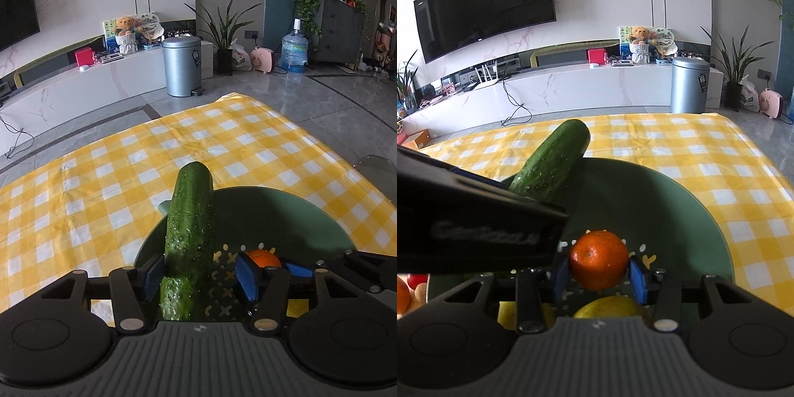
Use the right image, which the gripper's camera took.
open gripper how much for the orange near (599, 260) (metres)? 0.036 m.
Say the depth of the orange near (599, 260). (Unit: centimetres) 12.9 cm.
